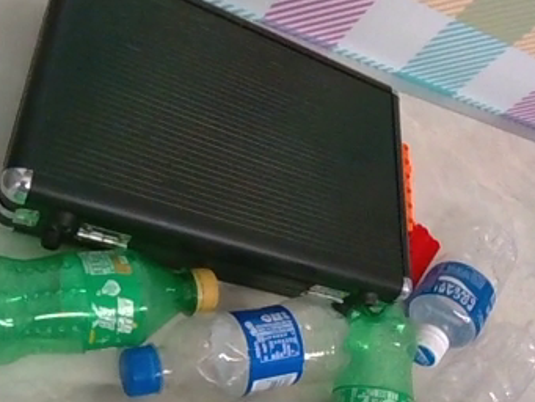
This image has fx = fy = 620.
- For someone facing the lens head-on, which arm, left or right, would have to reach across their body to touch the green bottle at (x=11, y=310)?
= left
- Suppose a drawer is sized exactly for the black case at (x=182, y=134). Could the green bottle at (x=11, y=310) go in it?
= yes
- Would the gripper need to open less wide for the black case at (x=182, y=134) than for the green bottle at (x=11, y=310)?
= no
